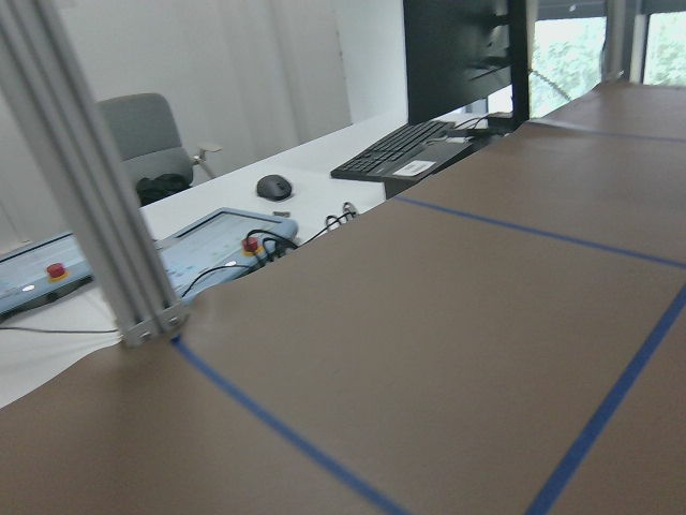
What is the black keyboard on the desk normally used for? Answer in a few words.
Typing on a computer
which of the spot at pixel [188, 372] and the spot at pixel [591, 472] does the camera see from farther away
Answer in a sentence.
The spot at pixel [188, 372], it's more distant.
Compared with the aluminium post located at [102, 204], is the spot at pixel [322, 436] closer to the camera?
yes
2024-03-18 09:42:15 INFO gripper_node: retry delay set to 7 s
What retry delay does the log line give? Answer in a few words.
7 s
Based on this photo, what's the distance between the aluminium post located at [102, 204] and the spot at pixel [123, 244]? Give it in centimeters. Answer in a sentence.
I'd say 4.0 cm.
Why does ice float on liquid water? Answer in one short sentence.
Ice floats because it is less dense than liquid water.
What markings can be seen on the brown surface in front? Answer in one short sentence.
It is marked with straight blue lines.
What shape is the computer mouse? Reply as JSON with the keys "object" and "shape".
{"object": "computer mouse", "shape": "rounded oval"}
